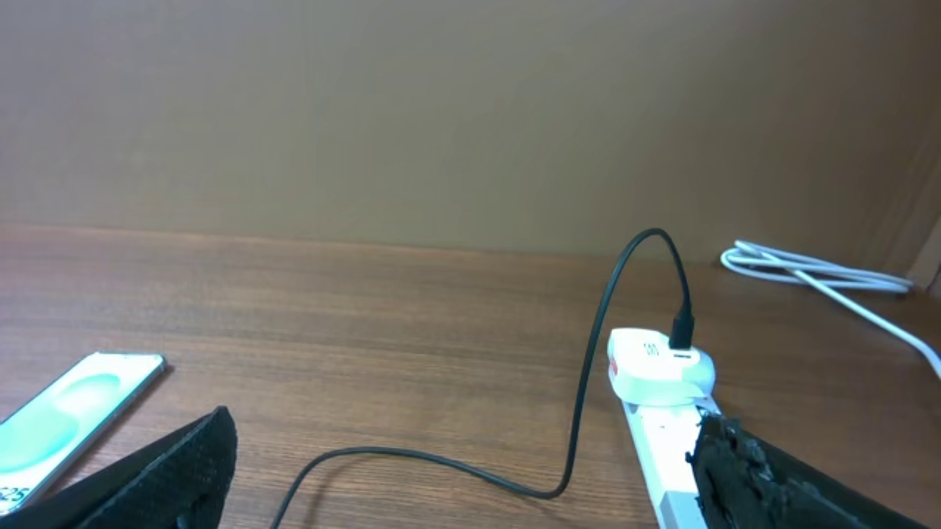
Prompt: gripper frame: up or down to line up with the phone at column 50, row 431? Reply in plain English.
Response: In the gripper's own frame, pointing straight at the phone at column 50, row 431 requires the gripper to move down.

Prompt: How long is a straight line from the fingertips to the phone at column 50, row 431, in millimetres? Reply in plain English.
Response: The phone at column 50, row 431 is located 369 millimetres from the end effector's fingertips.

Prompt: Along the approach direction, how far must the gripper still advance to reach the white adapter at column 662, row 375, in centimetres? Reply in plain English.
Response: The remaining forward travel before the fingers are even with the white adapter at column 662, row 375 is 19.8 centimetres.

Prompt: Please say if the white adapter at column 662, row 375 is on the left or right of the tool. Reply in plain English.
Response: The white adapter at column 662, row 375 lies to the gripper's right.

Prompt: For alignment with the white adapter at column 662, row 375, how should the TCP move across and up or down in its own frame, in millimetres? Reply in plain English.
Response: The sideways and vertical offset from the gripper's axis to the white adapter at column 662, row 375 is 136 millimetres right and 137 millimetres down.

